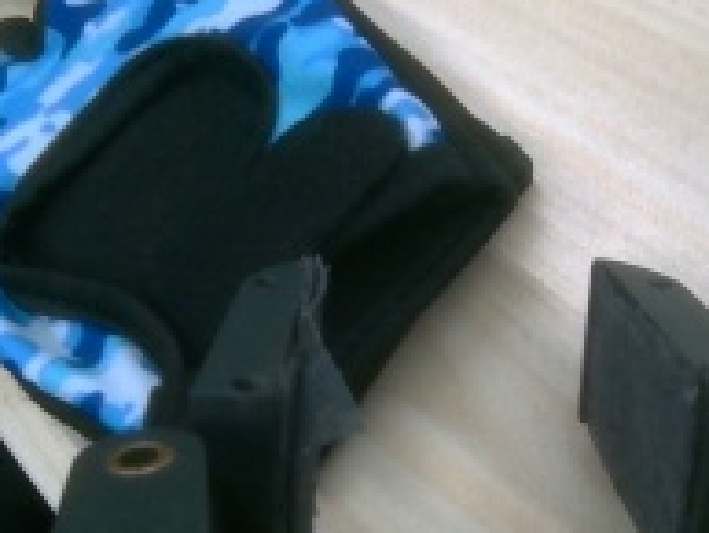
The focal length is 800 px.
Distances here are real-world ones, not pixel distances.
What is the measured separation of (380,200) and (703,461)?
0.225 ft

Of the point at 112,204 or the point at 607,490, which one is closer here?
the point at 607,490

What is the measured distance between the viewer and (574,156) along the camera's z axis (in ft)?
0.452

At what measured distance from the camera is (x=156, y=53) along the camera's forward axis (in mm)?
146

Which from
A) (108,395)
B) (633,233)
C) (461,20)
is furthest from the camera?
(461,20)

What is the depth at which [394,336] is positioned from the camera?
13.0 centimetres

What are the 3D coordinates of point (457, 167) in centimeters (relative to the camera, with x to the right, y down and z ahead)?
(1.6, -1.5, 12.5)

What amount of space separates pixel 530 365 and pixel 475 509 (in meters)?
0.024

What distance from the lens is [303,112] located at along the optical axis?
134 millimetres

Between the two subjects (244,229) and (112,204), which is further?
(112,204)

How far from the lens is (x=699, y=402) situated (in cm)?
7.0

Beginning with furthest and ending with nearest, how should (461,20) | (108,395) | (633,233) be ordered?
(461,20) > (633,233) > (108,395)

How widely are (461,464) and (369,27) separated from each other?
0.078 metres

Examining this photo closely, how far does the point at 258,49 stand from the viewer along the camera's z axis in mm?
140

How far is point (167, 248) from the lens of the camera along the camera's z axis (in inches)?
4.90

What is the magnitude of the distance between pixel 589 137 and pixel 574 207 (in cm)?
1.3

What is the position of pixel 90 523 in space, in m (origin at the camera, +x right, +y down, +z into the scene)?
(-0.020, 0.019, 0.060)

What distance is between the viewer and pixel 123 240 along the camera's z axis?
137 mm

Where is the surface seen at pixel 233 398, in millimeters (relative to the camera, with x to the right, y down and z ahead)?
(-10, 11, 69)

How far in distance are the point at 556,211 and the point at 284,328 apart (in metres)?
0.071

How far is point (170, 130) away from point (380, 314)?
50mm

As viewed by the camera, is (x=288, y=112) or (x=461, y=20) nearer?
(x=288, y=112)

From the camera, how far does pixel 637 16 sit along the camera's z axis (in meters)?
0.143
